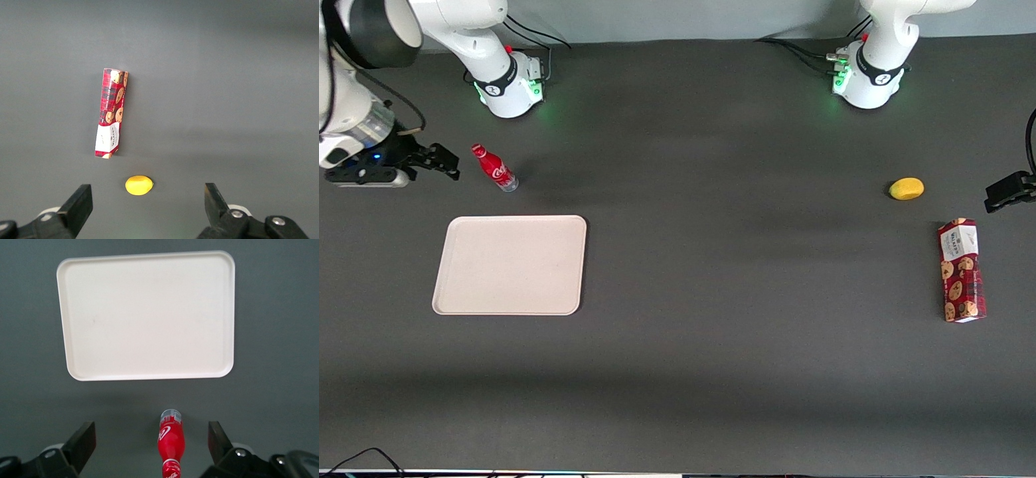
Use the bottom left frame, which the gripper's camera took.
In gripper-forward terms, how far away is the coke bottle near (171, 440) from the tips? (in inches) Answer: Still 6.9 inches.
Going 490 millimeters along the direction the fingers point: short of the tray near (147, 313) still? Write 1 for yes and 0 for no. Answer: 0
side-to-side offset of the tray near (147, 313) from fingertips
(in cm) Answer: Approximately 2.3 centimeters left.
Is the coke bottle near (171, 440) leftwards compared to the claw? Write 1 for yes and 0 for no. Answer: 0
